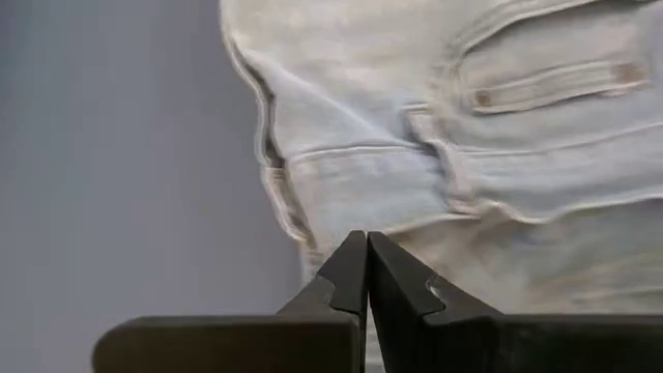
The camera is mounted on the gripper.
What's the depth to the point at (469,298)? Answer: 64 millimeters
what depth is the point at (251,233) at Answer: 207 millimeters
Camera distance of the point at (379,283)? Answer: 85 millimeters
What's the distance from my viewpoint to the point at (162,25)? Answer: 240 millimeters
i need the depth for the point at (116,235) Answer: 215 millimeters
